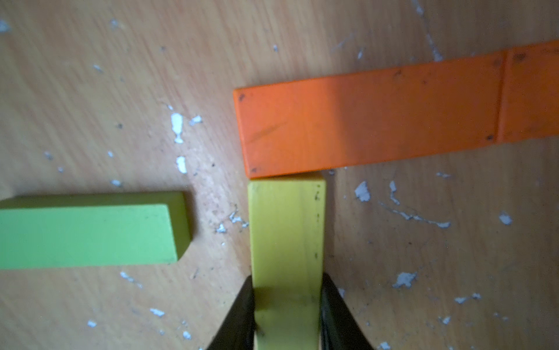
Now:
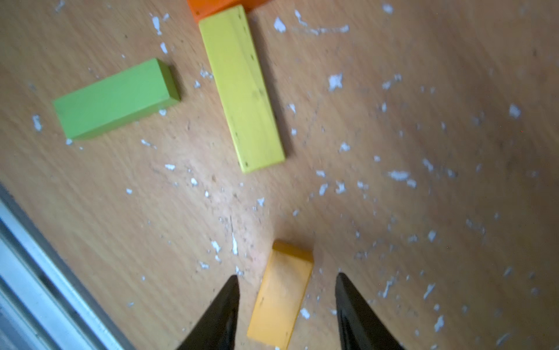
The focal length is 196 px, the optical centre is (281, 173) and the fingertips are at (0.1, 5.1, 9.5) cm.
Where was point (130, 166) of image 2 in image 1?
[97, 297]
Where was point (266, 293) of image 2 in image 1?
out of view
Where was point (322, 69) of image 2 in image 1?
[395, 262]
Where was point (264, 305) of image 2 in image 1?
out of view
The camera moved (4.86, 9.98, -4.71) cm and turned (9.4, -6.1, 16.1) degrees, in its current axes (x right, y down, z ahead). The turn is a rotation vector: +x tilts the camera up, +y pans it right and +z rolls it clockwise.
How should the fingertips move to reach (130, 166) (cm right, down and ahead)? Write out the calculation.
Same point in image 1: (97, 297)
Lens distortion: small
Without the rotation = (97, 297) rotated by (-9.4, 6.1, -16.1) degrees = (157, 383)
Disparity in y = 383 - 166 = 217 px
Pixels from centre = 383 - 173 = 210 px
Depth = (focal length · move down - pixels from centre · move ahead) / disparity = (196 · 9.98 - 210 · (-4.71)) / 217 = (1956.08 - (-989.1)) / 217 = 2945.18 / 217 = 13.6 cm
Right of the camera = (x - centre x) · depth / focal length = (130 - 281) · 13.6 / 196 = -10.5 cm
Down from the camera = (y - centre y) · depth / focal length = (166 - 173) · 13.6 / 196 = -0.5 cm
Offset = (right, down, depth) - fingertips = (-10.5, -0.5, 13.6) - (0.1, 5.1, 9.5) = (-10.6, -5.6, 4.1) cm
If I closed now, would that point be between the fingertips? no
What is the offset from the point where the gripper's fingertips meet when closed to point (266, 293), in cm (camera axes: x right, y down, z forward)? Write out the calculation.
Same point in image 1: out of view, so can't triangulate
Depth by eye ≈ 12.6 cm
Right of the camera ≈ -0.9 cm
Down from the camera ≈ 7.2 cm
Offset = (right, down, depth) - fingertips = (-0.9, 7.2, 12.6) - (0.1, 5.1, 9.5) = (-1.0, 2.1, 3.1) cm
If I closed now, would that point be between the fingertips? no
